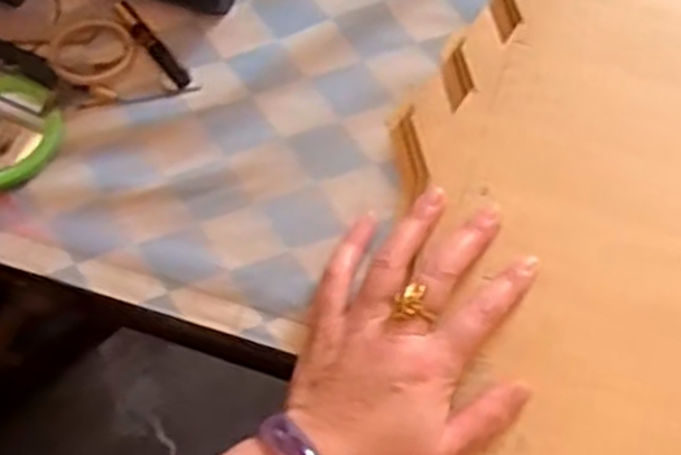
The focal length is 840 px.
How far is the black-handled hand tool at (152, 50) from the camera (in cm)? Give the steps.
Opposite edges: (116, 3), (188, 87)
True size across the line of sight ≈ 6.6 cm
Size in the image = √((188 − 116)² + (87 − 3)²) = 111 px
Depth = focal length × true size ÷ size in the image = 840 × 6.6 ÷ 111 = 49.9 cm
